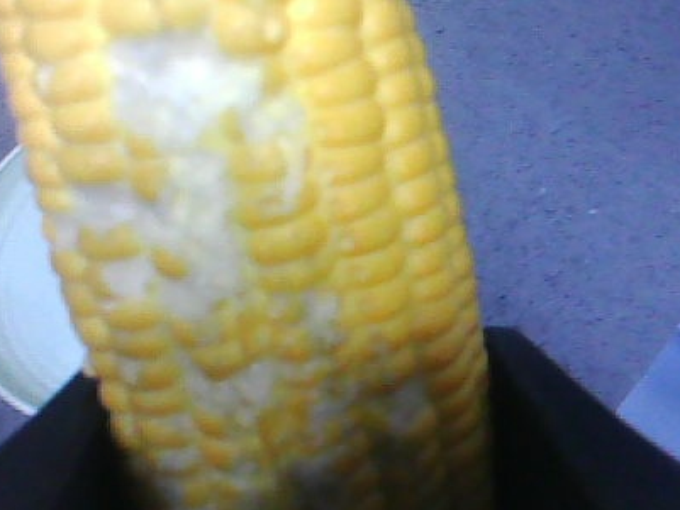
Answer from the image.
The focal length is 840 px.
[request] Does point (272, 304) appear closer to the camera than point (674, 443) in this picture?
[reply] yes
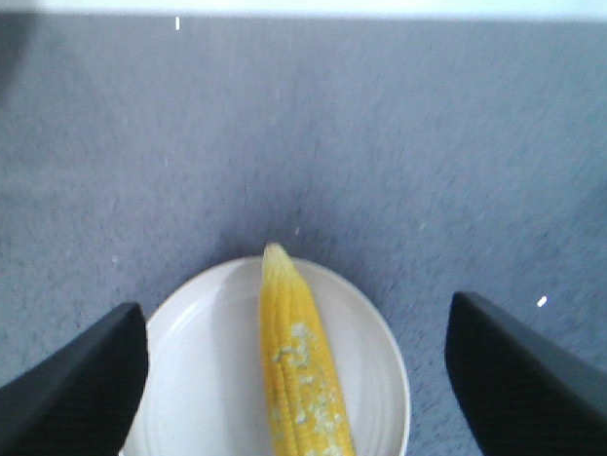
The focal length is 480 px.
[request] Does point (256, 422) appear closer to the camera than point (196, 120) in this picture?
[reply] yes
